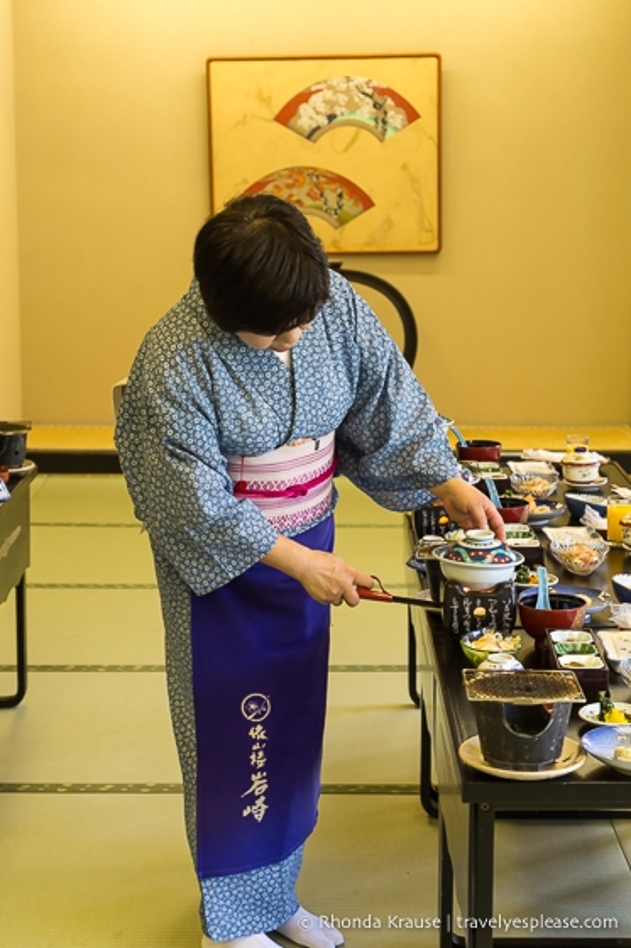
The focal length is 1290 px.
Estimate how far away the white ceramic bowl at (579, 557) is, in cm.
228.9
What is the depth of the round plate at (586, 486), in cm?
291.2
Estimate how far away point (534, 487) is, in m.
2.85
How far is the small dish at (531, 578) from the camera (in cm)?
215.5
